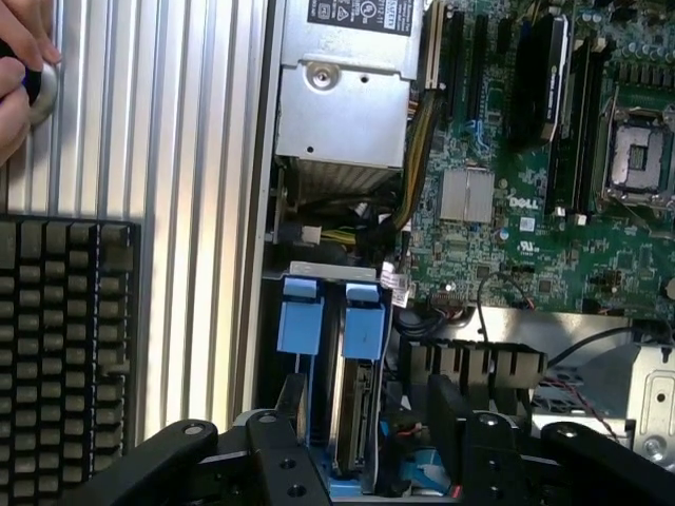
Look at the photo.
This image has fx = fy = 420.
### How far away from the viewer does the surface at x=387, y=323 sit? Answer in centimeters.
That's 22 cm.

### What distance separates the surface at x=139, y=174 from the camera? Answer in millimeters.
It's about 361 mm away.

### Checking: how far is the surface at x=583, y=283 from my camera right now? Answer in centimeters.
37 cm or so.

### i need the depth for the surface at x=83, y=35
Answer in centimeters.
I'd say 35 cm.

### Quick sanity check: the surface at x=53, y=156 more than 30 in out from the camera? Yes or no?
No.

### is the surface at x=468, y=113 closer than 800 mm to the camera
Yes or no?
Yes.

